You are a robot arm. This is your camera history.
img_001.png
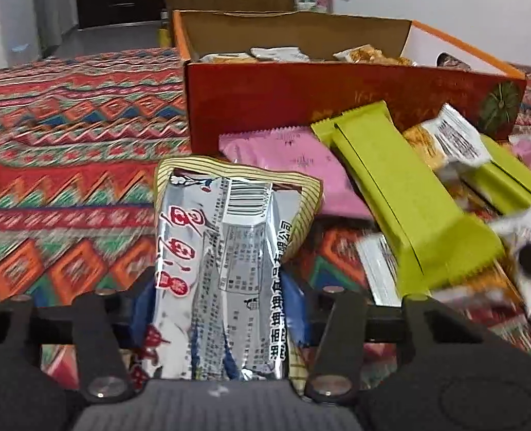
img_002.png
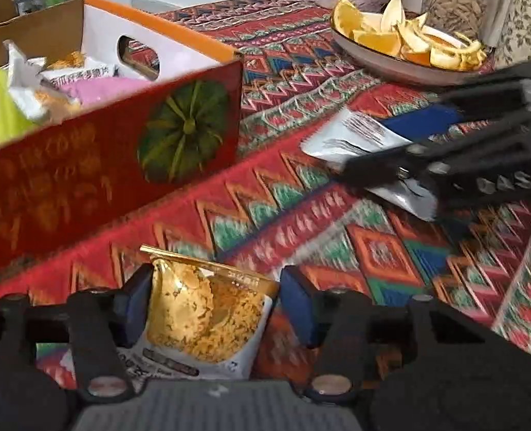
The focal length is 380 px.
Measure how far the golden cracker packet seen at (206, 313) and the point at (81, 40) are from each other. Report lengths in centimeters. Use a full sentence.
Measured point to point, the golden cracker packet seen at (206, 313) and the point at (81, 40) are 31.0 cm apart.

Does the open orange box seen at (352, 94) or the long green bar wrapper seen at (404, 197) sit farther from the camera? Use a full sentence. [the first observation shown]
Comparing the long green bar wrapper seen at (404, 197) and the open orange box seen at (352, 94), the more distant object is the open orange box.

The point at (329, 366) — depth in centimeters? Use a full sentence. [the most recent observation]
The camera is separated from the point at (329, 366) by 7.0 cm.

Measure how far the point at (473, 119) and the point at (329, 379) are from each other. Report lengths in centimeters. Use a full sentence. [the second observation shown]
Measured in 3D, the distance from the point at (473, 119) to the point at (329, 379) is 20.5 cm.

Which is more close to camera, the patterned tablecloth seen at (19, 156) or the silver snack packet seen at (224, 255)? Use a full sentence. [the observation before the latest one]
Checking the patterned tablecloth seen at (19, 156) against the silver snack packet seen at (224, 255), the one with less depth is the silver snack packet.

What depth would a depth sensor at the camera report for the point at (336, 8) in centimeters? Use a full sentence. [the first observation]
The point at (336, 8) has a depth from the camera of 174.7 cm.

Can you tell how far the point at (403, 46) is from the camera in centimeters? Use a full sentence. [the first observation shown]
Judging by eye, the point at (403, 46) is 48.0 cm from the camera.

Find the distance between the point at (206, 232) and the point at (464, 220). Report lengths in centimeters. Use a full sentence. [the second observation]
The distance of the point at (206, 232) from the point at (464, 220) is about 15.5 cm.

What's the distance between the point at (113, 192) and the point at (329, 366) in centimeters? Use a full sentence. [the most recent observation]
The 3D distance between the point at (113, 192) and the point at (329, 366) comes to 14.3 cm.

